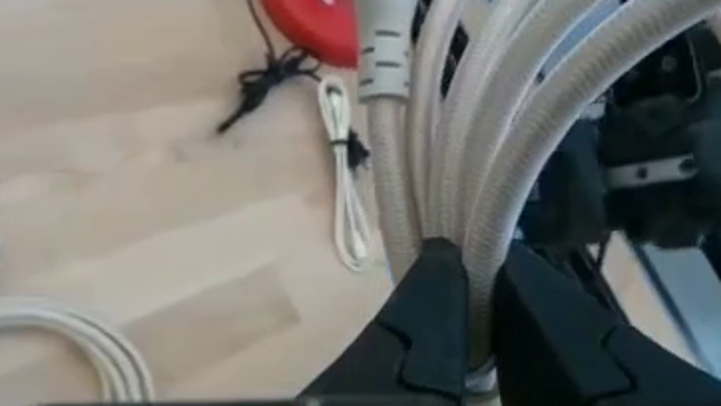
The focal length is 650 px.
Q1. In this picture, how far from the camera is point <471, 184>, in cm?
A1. 10.1 centimeters

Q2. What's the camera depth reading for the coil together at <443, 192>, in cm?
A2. 10.4 centimeters

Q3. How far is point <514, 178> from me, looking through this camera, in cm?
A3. 9.2 centimeters

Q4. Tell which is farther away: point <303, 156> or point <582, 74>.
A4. point <303, 156>

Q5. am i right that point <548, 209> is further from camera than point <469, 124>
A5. yes

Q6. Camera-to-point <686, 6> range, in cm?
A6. 7.6 centimeters

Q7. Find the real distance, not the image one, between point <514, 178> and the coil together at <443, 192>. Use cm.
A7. 1.5 centimeters

